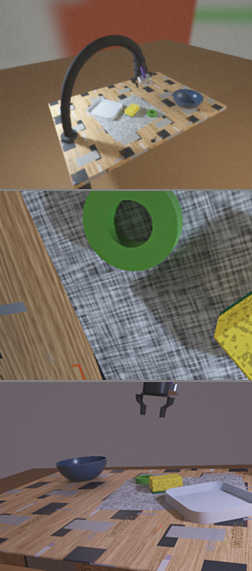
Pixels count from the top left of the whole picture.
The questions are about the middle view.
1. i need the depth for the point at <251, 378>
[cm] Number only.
26.5
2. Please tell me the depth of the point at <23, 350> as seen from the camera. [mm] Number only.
364
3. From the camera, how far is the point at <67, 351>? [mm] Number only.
351
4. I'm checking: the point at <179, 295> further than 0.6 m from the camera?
No.
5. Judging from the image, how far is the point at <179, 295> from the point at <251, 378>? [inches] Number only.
3.2
